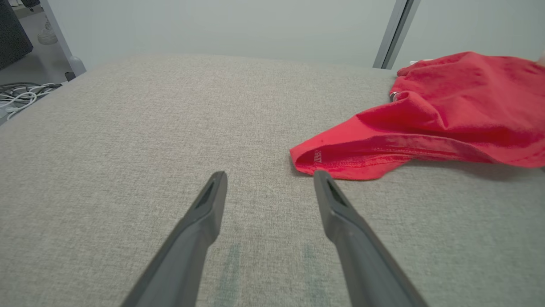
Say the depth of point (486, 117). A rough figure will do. 8 inches
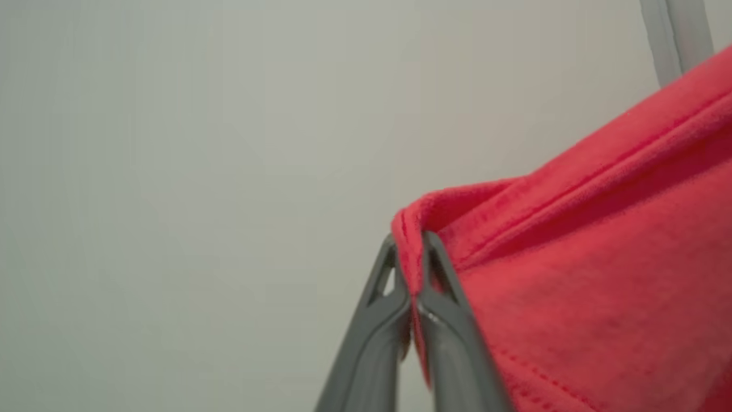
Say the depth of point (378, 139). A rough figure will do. 16 inches
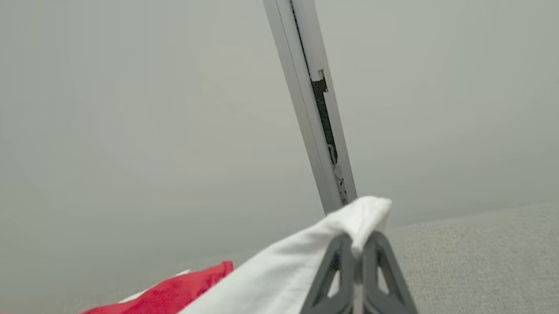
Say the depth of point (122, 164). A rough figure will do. 30 inches
